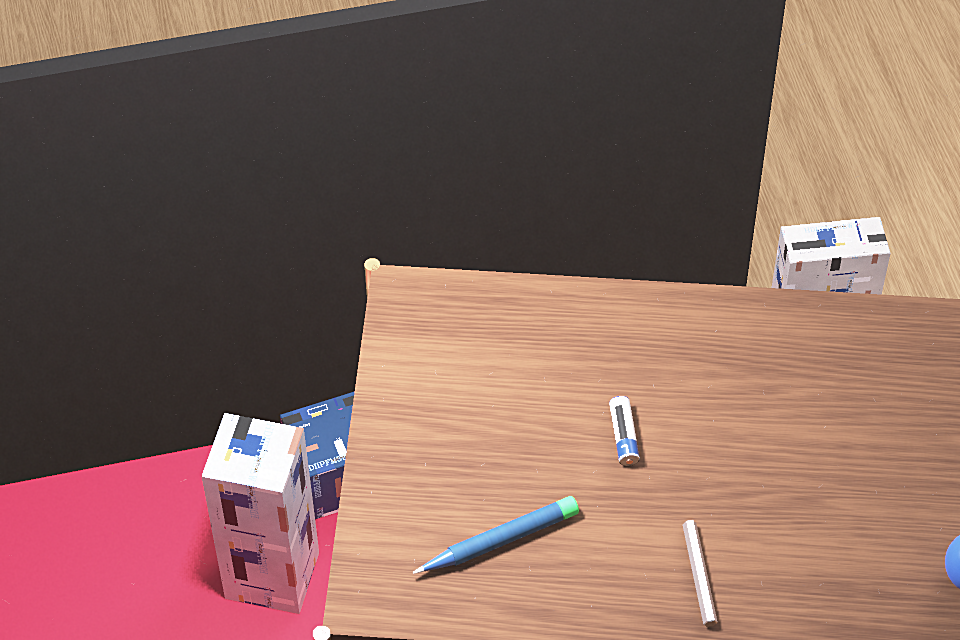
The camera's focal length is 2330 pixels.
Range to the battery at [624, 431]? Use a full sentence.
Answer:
The depth of the battery at [624, 431] is 1.61 m.
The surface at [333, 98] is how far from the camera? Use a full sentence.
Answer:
The surface at [333, 98] is at a depth of 2.27 m.
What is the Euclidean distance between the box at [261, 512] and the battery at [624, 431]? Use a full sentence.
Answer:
The direct distance between the box at [261, 512] and the battery at [624, 431] works out to 0.38 m.
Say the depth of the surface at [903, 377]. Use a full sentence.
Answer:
The depth of the surface at [903, 377] is 1.65 m.
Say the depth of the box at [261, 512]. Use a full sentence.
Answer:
The camera sees the box at [261, 512] at a depth of 1.86 m.
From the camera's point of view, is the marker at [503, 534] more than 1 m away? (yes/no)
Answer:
yes
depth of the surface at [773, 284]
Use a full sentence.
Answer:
The estimated depth of the surface at [773, 284] from the camera is 2.06 m.
